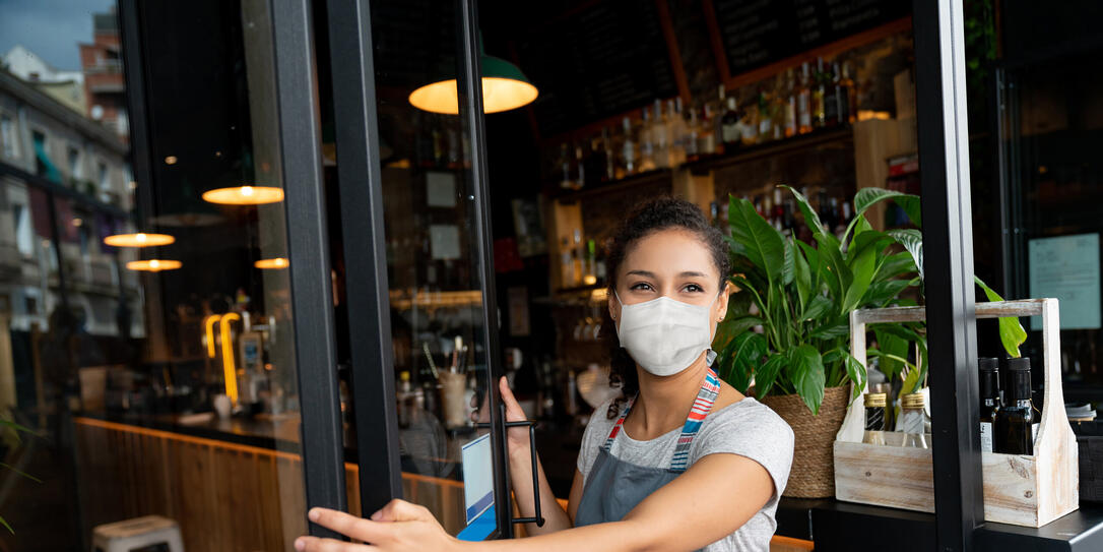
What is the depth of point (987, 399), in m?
1.384
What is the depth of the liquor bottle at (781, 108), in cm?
359.8
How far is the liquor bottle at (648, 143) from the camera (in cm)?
414.1
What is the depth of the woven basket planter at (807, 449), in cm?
156.5
